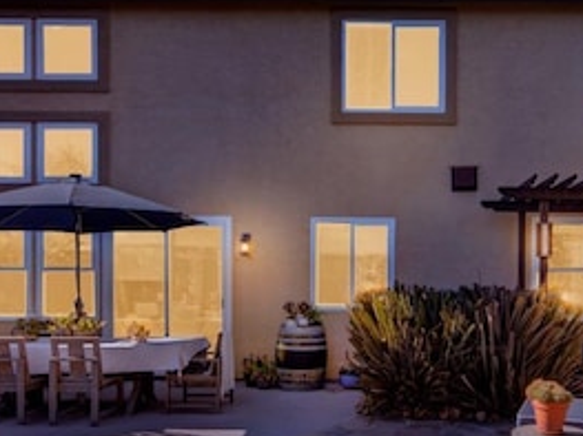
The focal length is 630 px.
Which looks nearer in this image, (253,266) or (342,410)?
(342,410)

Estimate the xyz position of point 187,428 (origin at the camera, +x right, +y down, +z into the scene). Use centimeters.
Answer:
(-107, 225, 667)

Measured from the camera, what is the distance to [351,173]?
10.2m

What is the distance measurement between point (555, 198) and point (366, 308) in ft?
11.2

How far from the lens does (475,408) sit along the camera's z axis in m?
6.63

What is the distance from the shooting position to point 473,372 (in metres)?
6.69

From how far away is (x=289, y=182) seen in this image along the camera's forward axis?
404 inches

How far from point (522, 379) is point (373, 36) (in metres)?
6.13

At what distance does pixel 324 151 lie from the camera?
10.2 m

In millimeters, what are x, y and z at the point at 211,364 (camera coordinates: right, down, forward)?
(-981, 1893, 8081)

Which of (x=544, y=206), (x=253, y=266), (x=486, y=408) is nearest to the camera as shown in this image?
(x=486, y=408)

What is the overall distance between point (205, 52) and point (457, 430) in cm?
725

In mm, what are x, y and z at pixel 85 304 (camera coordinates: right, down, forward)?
(-3234, 1437, 10503)

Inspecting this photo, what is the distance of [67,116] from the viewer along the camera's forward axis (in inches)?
425

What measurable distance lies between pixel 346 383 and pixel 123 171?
4924 mm

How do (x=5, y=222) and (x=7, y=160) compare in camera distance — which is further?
(x=7, y=160)

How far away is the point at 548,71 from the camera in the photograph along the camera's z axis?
9937mm

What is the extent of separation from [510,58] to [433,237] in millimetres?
3124

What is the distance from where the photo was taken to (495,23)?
1013 cm

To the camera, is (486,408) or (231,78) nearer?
(486,408)

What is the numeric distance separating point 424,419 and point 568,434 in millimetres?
2841

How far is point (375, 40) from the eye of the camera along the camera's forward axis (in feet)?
34.1

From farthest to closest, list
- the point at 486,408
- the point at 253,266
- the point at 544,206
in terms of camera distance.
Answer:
the point at 253,266 > the point at 544,206 > the point at 486,408
